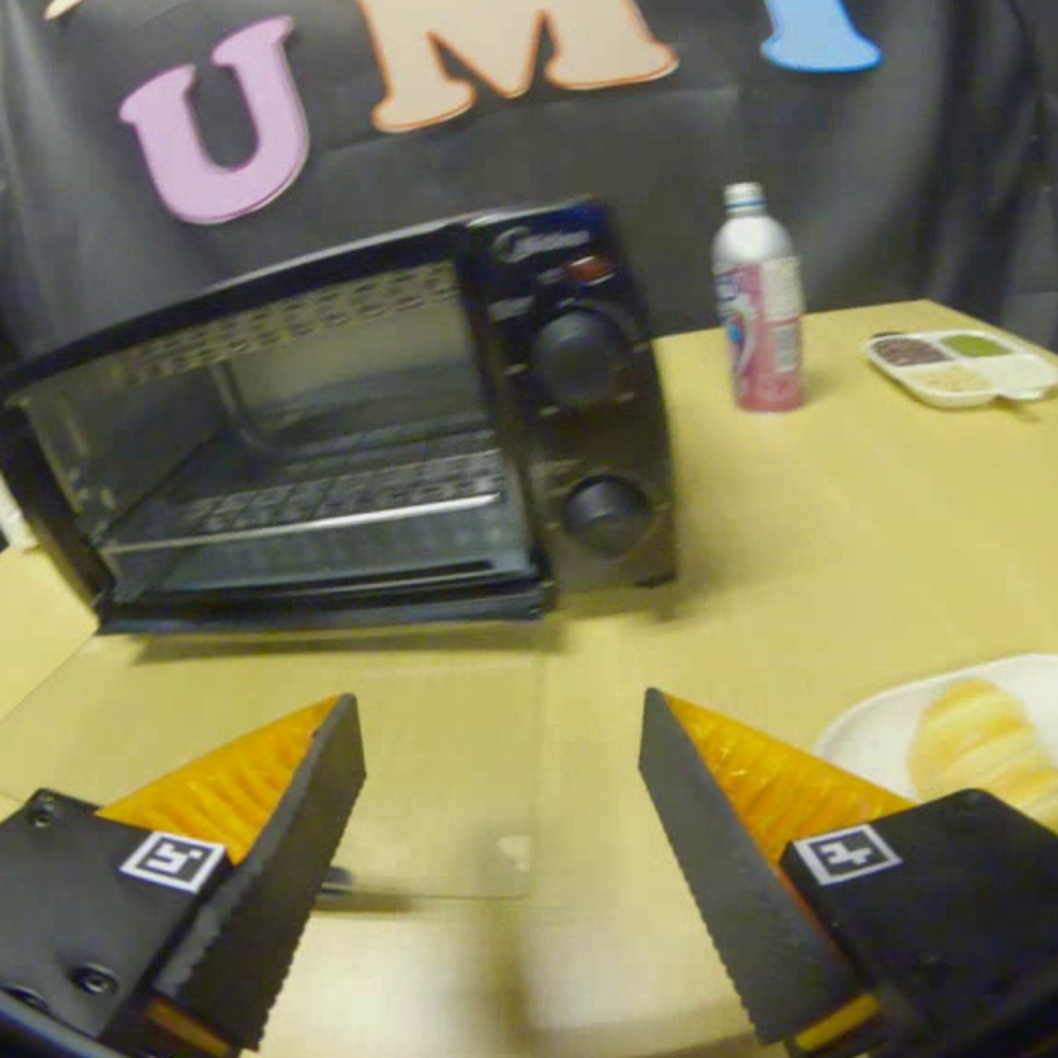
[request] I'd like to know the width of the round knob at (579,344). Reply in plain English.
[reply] Somewhere near 1.3 inches.
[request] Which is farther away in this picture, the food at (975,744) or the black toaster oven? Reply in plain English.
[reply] It would be the black toaster oven.
